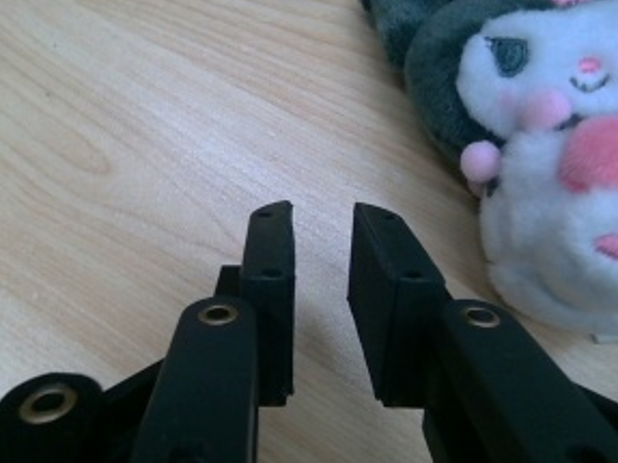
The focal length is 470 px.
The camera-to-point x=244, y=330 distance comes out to 6.7cm.
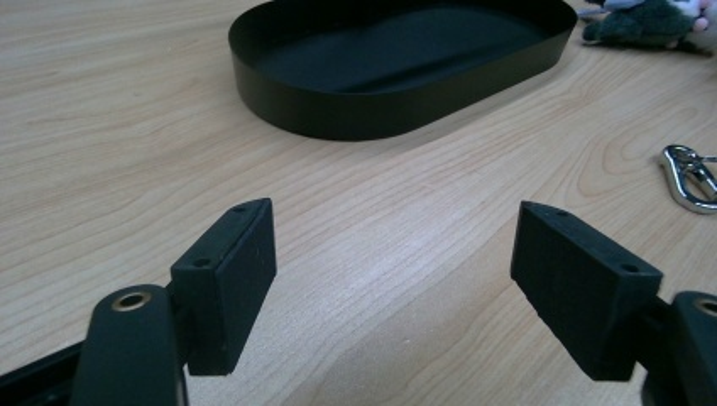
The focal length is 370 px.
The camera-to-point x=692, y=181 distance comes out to 20.4cm.
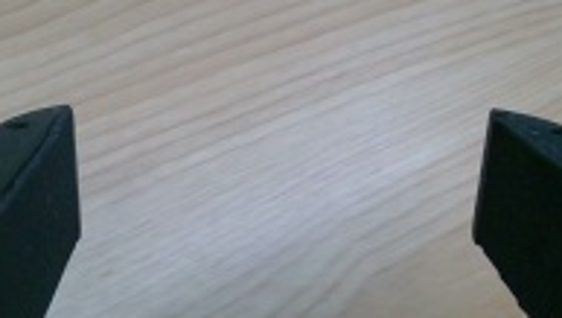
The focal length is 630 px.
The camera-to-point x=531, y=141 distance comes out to 9.2cm.
